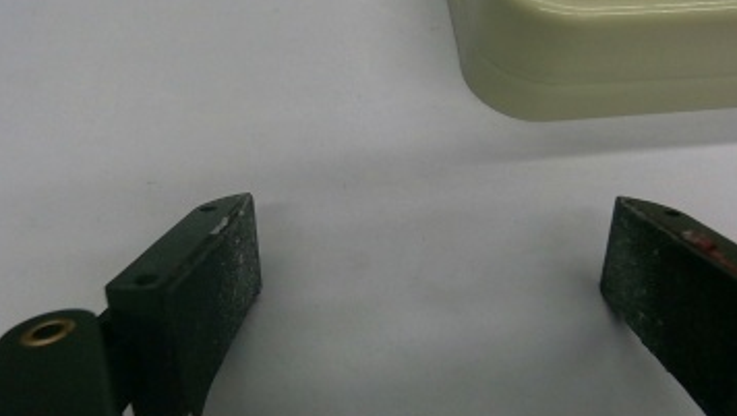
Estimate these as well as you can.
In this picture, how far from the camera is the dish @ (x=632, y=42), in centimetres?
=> 9.8 centimetres
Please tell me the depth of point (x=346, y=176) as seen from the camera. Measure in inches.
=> 4.5 inches
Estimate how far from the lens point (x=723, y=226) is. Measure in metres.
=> 0.104 metres
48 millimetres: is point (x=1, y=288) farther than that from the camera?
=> Yes
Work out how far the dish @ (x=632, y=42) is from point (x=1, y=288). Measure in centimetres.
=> 15.5 centimetres
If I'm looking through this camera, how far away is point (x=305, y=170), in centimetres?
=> 11.7 centimetres
